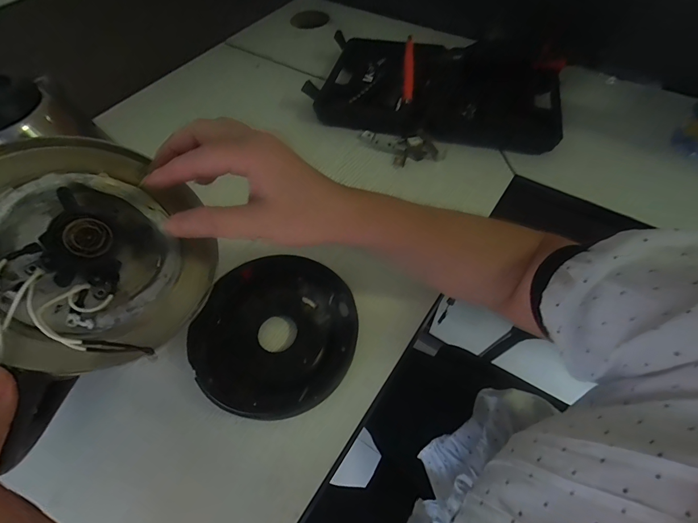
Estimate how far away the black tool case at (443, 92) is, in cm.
52.1
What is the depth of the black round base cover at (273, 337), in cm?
34.4
